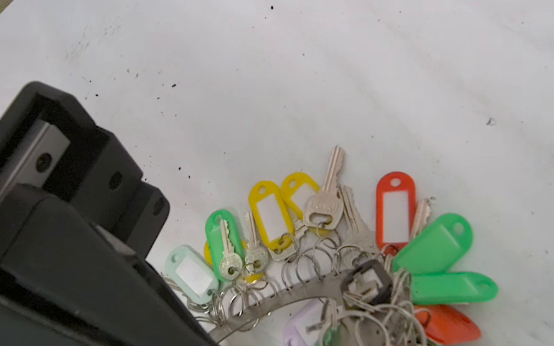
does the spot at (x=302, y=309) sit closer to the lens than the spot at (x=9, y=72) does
Yes
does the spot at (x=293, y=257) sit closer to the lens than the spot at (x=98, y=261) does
No
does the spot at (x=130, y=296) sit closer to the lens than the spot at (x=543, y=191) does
Yes
